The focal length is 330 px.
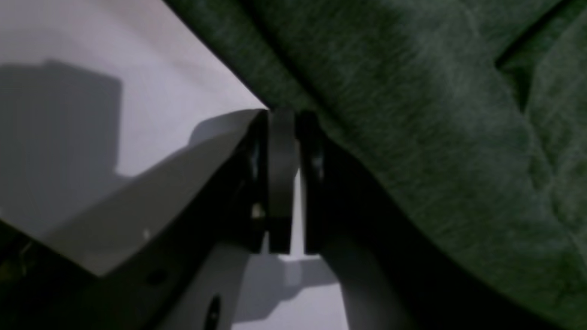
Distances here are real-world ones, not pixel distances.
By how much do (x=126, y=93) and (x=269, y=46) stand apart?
4.4 cm

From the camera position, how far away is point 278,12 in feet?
0.31

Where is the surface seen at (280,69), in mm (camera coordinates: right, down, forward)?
(-4, -31, 105)

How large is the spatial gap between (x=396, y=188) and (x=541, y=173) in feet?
0.24

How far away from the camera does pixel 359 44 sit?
10.1cm

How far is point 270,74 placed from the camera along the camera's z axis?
0.10 meters

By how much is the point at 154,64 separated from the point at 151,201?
4.2 centimetres

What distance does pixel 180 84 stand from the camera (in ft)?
0.32

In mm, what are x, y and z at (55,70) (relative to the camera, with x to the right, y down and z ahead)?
(-64, -25, 87)

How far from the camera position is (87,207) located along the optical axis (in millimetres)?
98

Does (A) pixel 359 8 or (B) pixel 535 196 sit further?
(B) pixel 535 196

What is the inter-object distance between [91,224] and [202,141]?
4.2 centimetres

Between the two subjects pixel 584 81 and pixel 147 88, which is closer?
pixel 147 88

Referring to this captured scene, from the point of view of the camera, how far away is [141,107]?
0.311 feet

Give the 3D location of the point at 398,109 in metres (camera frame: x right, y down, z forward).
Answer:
(0.035, -0.018, 0.110)

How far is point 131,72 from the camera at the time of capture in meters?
0.09

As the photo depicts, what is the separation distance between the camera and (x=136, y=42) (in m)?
0.09

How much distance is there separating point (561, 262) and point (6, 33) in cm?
21.8

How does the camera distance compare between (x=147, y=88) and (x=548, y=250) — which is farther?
(x=548, y=250)

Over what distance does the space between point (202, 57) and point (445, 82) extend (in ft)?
0.25

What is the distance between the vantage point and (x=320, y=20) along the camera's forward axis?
0.318ft
